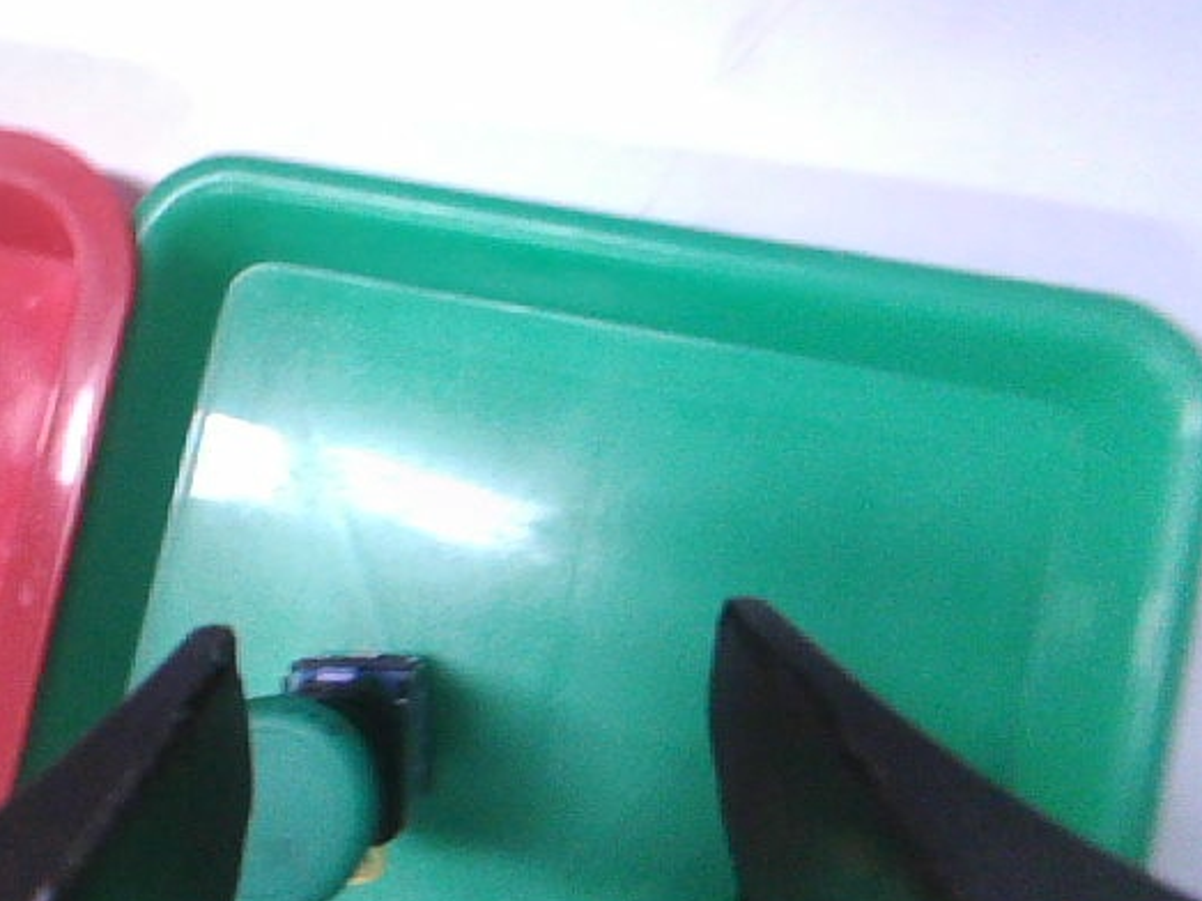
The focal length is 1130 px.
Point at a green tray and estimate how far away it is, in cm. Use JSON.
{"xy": [497, 440], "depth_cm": 28.2}
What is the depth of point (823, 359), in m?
0.272
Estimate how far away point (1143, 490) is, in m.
0.245
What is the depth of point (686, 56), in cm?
28.7
